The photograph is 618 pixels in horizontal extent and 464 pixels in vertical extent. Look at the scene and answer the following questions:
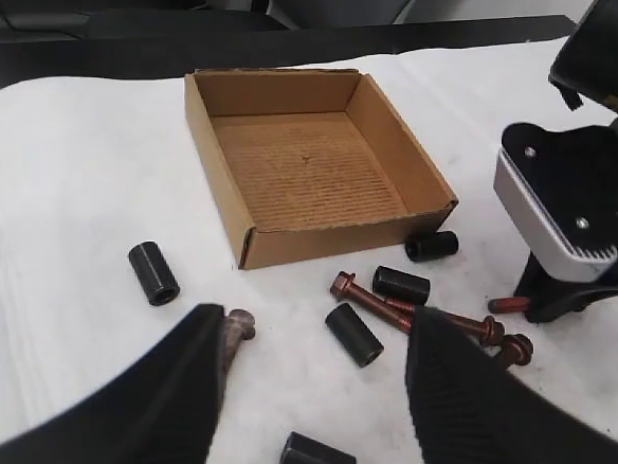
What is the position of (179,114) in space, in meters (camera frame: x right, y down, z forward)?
(-0.101, -0.091, 0.403)

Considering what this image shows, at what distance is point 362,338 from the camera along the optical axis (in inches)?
11.71

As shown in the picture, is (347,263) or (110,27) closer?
(347,263)

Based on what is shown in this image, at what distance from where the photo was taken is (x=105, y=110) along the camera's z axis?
384mm

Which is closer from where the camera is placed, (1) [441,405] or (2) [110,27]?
(1) [441,405]

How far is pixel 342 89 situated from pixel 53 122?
225mm

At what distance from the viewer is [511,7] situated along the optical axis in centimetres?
85.1

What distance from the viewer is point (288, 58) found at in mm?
503

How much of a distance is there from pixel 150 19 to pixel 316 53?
0.663 meters

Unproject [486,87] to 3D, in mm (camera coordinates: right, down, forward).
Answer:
(193, -157, 563)

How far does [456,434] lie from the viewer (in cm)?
8.9

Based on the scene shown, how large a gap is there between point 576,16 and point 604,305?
563 mm

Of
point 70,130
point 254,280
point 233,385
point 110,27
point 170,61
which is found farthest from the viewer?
point 110,27

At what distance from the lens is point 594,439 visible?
0.071 meters

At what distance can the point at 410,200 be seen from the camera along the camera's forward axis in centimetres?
39.6

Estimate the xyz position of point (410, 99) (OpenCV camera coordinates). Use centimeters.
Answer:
(10.0, -13.1, 51.0)

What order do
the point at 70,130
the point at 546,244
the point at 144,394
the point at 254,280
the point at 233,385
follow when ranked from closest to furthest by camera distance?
the point at 144,394 < the point at 546,244 < the point at 233,385 < the point at 254,280 < the point at 70,130

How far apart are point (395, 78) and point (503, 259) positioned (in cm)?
22.9

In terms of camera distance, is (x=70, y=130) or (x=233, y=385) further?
(x=70, y=130)

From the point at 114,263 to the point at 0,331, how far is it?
6.5 centimetres

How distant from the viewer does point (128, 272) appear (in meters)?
0.303

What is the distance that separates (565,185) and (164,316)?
0.215 m

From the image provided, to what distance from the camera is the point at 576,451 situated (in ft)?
0.220
